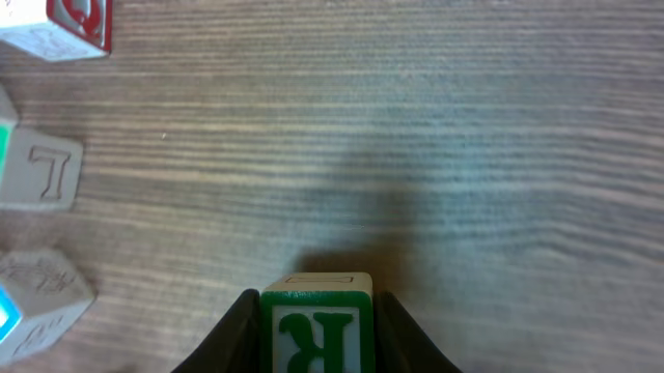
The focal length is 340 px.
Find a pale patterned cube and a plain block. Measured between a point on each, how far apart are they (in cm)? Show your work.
Pale patterned cube: pixel (47, 295), depth ~ 12.5 cm
Plain block: pixel (43, 156), depth ~ 13.3 cm
Offset in the image plane ~ 5.4 cm
Depth offset = 13.3 - 12.5 = 0.8 cm
Straight-line distance = sqrt(offset in the image plane**2 + depth offset**2) = sqrt(5.4**2 + 0.8**2) = 5.5 cm
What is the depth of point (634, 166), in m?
0.111
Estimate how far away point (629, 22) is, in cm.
11.5
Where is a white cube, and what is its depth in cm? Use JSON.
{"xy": [58, 29], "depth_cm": 13.0}
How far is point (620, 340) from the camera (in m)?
0.108
